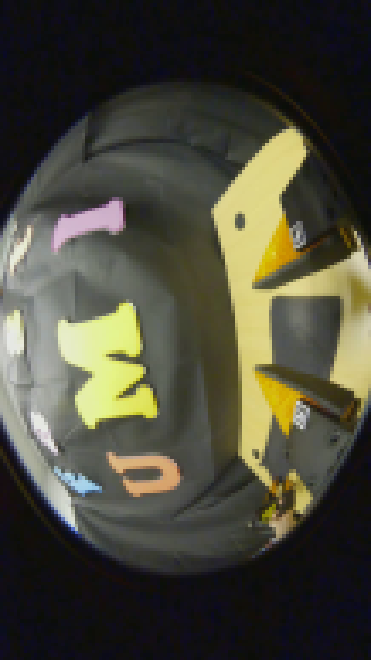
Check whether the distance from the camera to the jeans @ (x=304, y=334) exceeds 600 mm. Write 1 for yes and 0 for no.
0

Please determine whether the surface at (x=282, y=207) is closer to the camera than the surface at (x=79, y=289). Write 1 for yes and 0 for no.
1

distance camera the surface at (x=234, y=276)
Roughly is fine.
Estimated at 548 mm.

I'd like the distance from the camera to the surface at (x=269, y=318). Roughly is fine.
Depth: 424 mm.

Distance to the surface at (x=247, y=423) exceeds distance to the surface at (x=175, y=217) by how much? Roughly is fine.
The gap is 98 mm.

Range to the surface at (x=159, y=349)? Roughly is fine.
485 mm from the camera.

